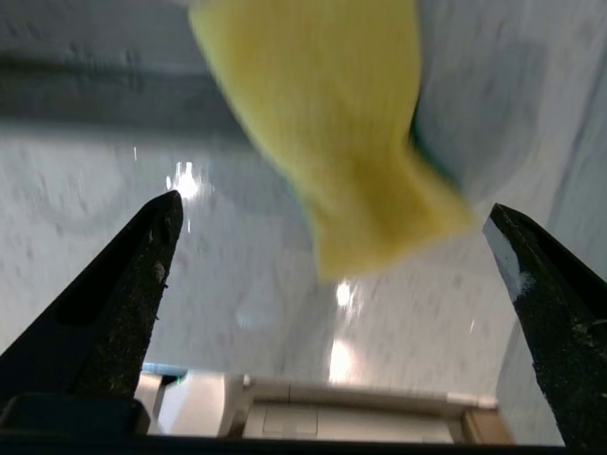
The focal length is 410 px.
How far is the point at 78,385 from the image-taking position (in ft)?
0.21

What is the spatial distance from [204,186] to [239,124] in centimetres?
2.8

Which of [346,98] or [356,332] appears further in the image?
[356,332]

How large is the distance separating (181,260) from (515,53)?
15.1cm

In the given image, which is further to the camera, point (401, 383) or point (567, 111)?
point (401, 383)

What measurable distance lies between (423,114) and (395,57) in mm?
25

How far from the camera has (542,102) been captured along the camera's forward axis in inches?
5.83

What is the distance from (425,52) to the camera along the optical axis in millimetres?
144

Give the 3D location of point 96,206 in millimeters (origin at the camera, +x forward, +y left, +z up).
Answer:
(166, 85, 8)

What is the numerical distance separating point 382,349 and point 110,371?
0.13m

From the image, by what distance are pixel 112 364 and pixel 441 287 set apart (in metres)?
0.14

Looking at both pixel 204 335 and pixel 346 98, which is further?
pixel 204 335

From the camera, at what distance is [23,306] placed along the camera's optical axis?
0.608 feet

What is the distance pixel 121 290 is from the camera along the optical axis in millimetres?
83

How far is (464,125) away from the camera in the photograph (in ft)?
0.49

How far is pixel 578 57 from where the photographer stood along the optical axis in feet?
0.46

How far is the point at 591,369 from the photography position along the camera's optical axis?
2.95 inches

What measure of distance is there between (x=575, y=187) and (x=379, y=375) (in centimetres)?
11.3

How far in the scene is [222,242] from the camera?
0.555 feet

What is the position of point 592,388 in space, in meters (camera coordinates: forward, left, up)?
(0.075, -0.054, -0.030)

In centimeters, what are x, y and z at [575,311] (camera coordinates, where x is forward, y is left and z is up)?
(8.1, -5.5, -1.7)
